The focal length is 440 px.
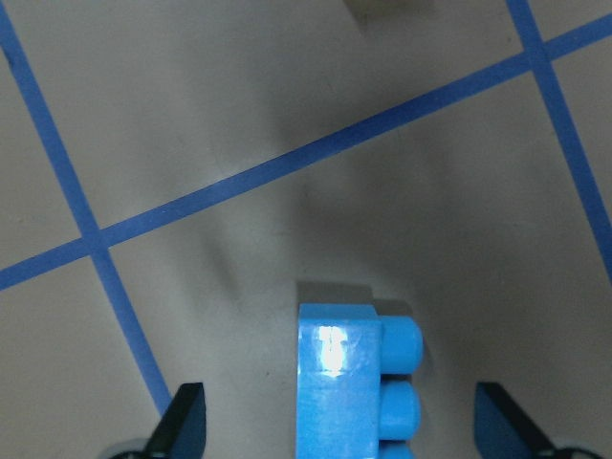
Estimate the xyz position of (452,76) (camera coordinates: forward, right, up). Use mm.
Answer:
(209, 67, 72)

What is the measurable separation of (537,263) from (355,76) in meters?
0.126

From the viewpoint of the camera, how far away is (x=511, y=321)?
218 mm

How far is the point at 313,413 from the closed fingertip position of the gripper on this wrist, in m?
0.033

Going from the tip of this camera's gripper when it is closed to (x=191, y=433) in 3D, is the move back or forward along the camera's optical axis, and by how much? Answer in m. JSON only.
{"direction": "back", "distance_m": 0.031}

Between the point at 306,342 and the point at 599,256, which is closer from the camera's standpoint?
the point at 306,342

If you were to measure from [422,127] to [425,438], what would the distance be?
155 mm

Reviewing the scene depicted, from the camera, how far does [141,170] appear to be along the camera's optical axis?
0.214 meters

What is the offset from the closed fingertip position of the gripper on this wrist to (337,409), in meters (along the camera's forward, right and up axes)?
(0.024, -0.001, -0.017)

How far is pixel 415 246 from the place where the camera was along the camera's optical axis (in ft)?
0.705

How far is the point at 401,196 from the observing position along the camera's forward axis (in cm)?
21.3

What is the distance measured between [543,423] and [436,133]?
0.508ft

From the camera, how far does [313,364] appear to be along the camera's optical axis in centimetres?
18.3

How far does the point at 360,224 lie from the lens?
0.703ft

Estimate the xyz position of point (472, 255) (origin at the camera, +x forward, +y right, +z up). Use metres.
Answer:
(0.215, 0.079, -0.013)

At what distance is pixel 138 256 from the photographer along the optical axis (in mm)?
217

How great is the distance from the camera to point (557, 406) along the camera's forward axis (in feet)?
0.726

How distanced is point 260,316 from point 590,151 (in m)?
0.178

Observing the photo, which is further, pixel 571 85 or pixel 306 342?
pixel 571 85

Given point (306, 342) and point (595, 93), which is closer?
point (306, 342)

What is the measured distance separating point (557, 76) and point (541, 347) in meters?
0.132

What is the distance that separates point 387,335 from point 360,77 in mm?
119

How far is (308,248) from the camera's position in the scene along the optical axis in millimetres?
216

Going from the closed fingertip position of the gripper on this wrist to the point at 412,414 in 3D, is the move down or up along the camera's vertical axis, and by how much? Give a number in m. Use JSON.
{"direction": "down", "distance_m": 0.023}

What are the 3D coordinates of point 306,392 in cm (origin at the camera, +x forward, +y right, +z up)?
(18.4, -0.2, -6.8)
